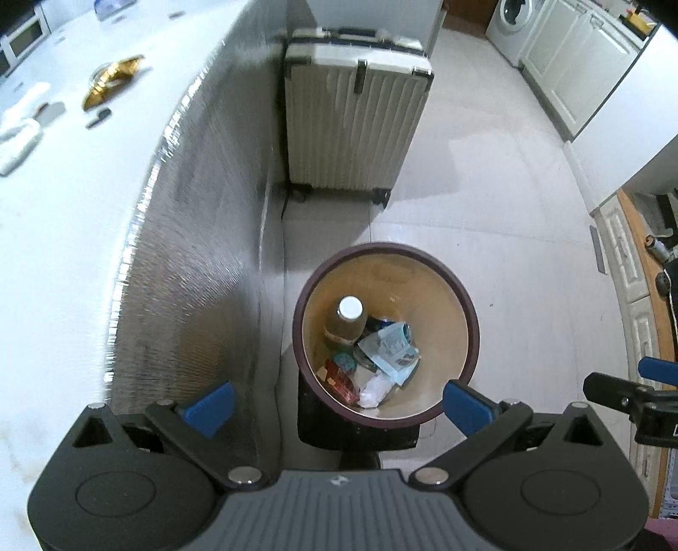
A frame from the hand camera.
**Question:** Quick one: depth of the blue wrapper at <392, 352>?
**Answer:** Along the camera's viewing axis, the blue wrapper at <392, 352> is 54.7 cm out.

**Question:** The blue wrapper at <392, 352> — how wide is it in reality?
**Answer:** The real width of the blue wrapper at <392, 352> is roughly 9.5 cm.

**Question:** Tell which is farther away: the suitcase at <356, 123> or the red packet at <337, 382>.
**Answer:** Seen from the camera, of the suitcase at <356, 123> and the red packet at <337, 382> the further one is the suitcase.

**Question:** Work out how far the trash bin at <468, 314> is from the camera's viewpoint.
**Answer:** The estimated depth of the trash bin at <468, 314> from the camera is 40.7 cm.

